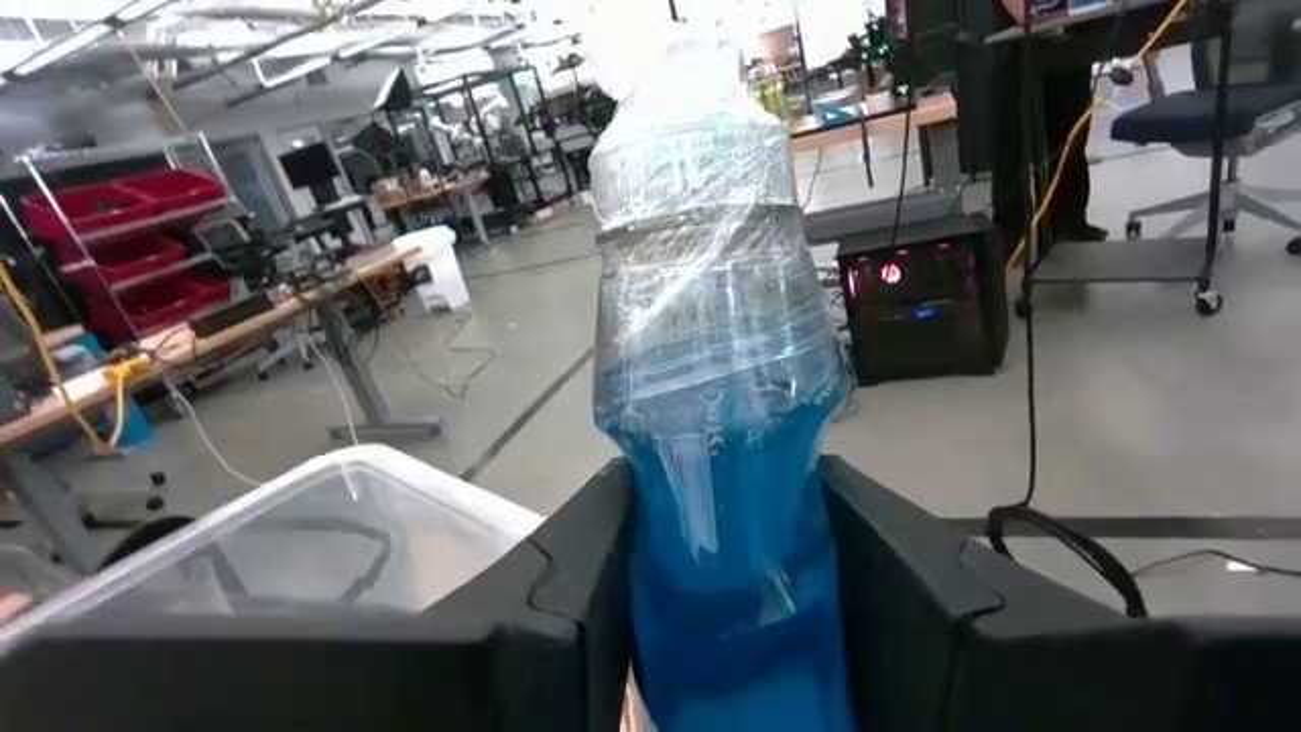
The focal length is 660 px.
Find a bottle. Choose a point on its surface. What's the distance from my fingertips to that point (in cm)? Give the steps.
Where the fingertips would meet: pixel (718, 482), depth ≈ 10.9 cm
Bottle: pixel (720, 383), depth ≈ 8.3 cm
Ahead = object depth - fingertip depth = 8.3 - 10.9 = -2.6 cm
Right of the fingertips ≈ -0.2 cm
Down from the fingertips ≈ -1.7 cm
Total distance = sqrt(ahead^2 + right^2 + down^2) = sqrt((-2.6)^2 + (-0.2)^2 + (-1.7)^2) = 3.1 cm
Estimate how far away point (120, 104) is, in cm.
447.3
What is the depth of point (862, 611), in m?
0.08
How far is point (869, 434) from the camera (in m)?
2.04
